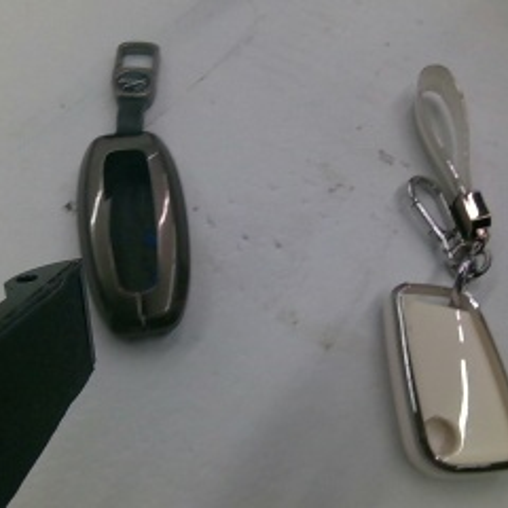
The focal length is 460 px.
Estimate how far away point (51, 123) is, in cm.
21.1
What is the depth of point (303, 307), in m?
0.182
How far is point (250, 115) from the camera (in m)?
0.225
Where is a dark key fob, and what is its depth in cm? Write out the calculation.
Position in the image: (132, 216)
Opposite edges: (81, 194), (180, 186)
Span in the image = sqrt((180 - 81)**2 + (194 - 186)**2) = 99 px
Real span ~ 3.8 cm
Depth = focal length * real span / span in the image = 460 * 3.8 / 99 = 17.7 cm
